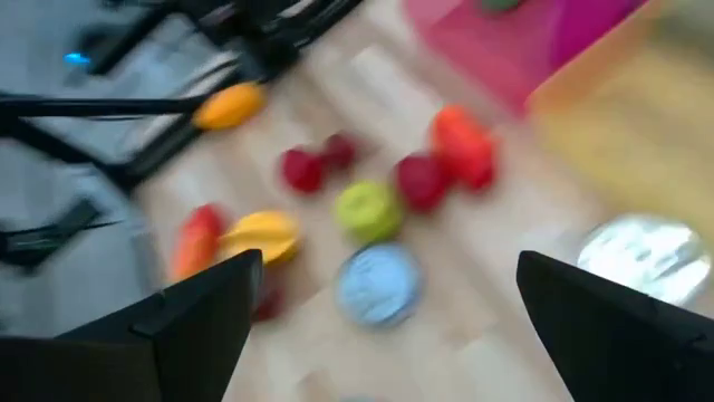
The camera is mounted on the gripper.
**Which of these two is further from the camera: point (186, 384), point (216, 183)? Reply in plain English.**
Depth comparison of point (186, 384) and point (216, 183): the farther is point (216, 183).

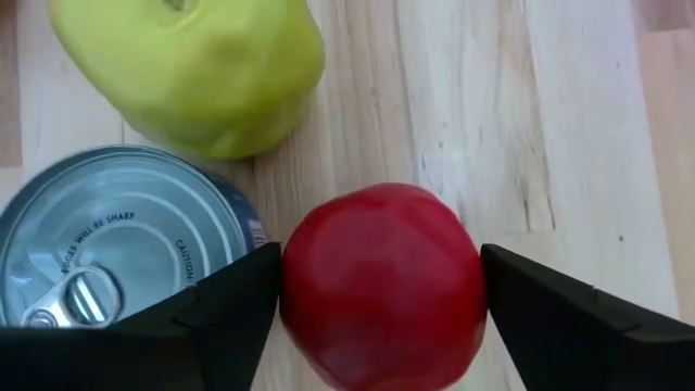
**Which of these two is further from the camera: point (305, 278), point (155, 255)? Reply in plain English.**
Depth comparison of point (305, 278) and point (155, 255): the farther is point (155, 255).

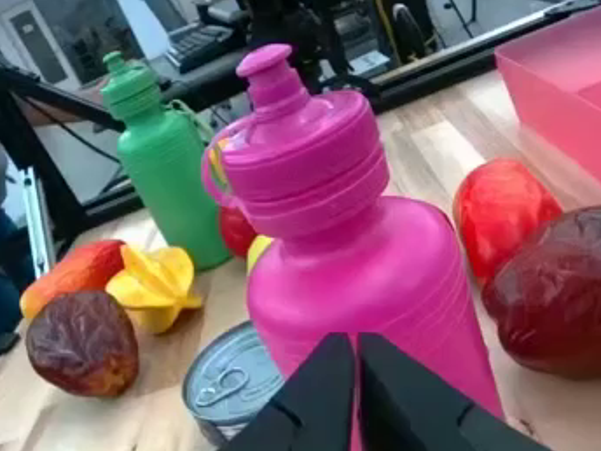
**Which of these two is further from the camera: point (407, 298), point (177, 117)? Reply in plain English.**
Depth comparison of point (407, 298) and point (177, 117): the farther is point (177, 117).

